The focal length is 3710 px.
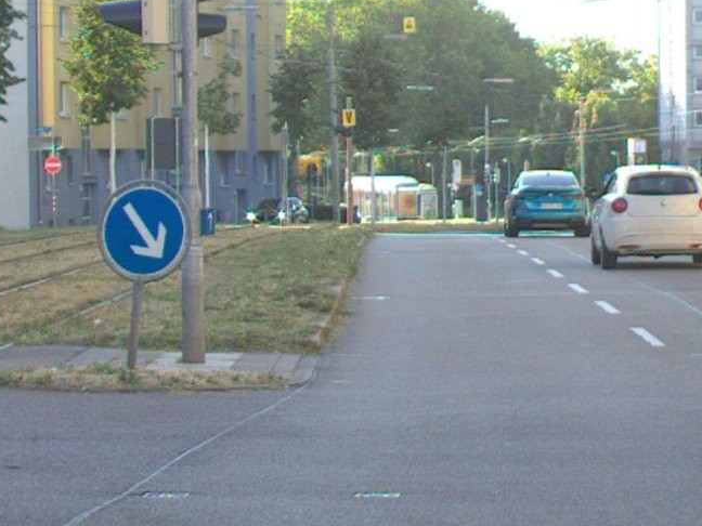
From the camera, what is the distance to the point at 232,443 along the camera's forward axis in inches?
769

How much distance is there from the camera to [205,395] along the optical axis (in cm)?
2362

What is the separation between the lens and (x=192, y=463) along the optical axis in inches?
717

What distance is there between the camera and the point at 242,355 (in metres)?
28.4

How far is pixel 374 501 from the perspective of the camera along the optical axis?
53.4 ft

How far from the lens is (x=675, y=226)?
50538 mm
